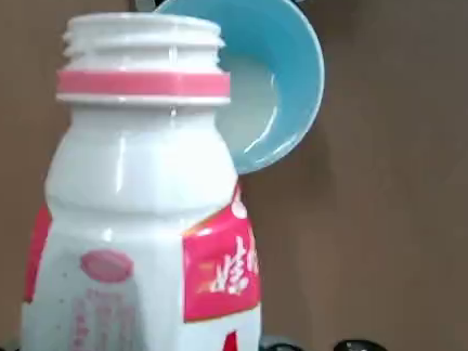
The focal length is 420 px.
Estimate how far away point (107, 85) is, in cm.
8.4
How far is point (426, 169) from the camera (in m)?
0.230
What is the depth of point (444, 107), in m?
0.229
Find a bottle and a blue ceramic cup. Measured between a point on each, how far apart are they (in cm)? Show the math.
Bottle: pixel (140, 321), depth ≈ 8.2 cm
Blue ceramic cup: pixel (272, 52), depth ≈ 18.7 cm
Offset in the image plane ≈ 9.6 cm
Depth offset = 18.7 − 8.2 = 10.5 cm
Distance = √(offset in the image plane² + depth offset²) = √(9.6² + 10.5²) = 14.2 cm
